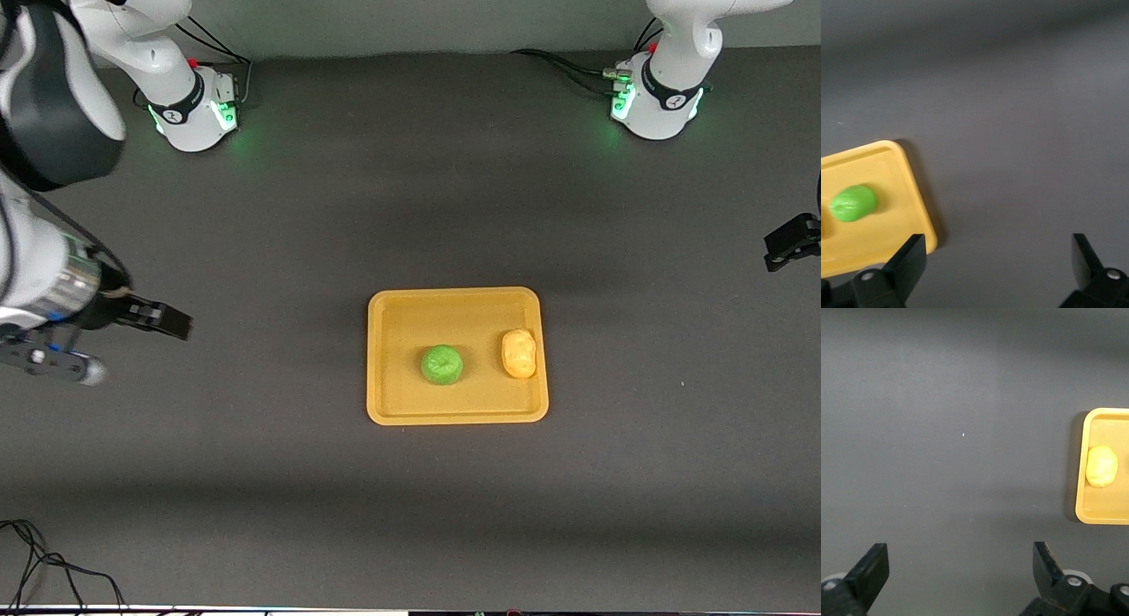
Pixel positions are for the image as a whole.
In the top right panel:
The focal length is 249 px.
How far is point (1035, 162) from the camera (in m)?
0.52
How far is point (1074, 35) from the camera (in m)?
0.46
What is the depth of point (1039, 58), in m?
0.47
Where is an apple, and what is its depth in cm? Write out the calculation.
Pixel: (853, 203)
Edges: (846, 188), (860, 218)
Apparent span = √((860 − 846)² + (218 − 188)²) = 33 px
Actual span ≈ 6.8 cm
Distance = focal length × actual span ÷ apparent span = 249 × 6.8 ÷ 33 = 51.3 cm
